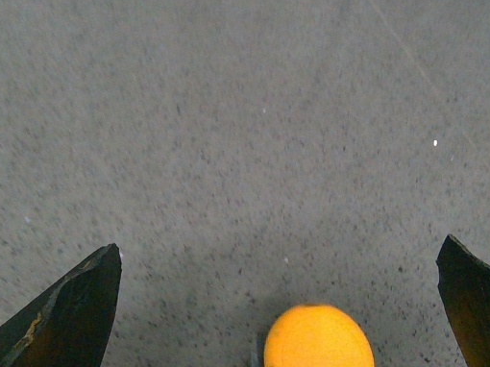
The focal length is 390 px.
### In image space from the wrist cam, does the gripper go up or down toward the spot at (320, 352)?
Down

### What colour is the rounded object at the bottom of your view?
Bright orange

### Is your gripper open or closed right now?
It's open

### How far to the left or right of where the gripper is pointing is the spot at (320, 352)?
Right: 2.1 cm

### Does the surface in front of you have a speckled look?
Yes, the surface is covered in small specks.

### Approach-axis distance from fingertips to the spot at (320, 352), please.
0.8 cm

